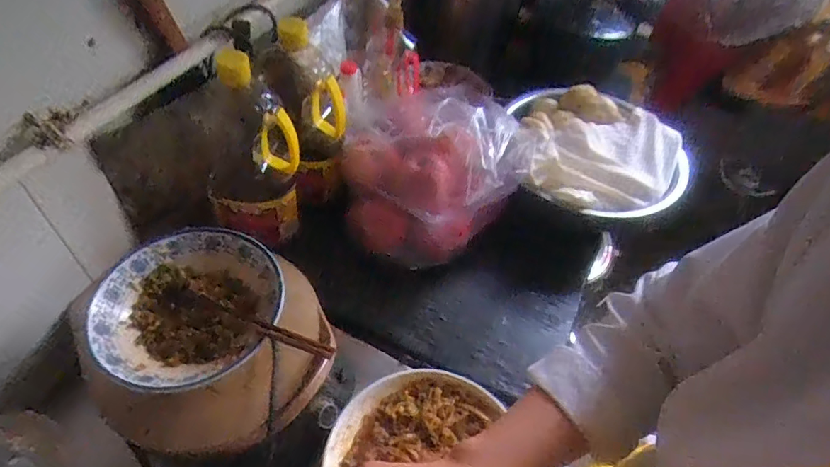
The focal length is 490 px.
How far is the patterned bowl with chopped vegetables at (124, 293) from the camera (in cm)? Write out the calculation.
Endpoints: (88, 307), (284, 307)
Physical size: about 23.3 cm
Apparent size = 284 - 88 = 196 px
Distance = focal length * physical size / apparent size = 490 * 23.3 / 196 = 58.2 cm
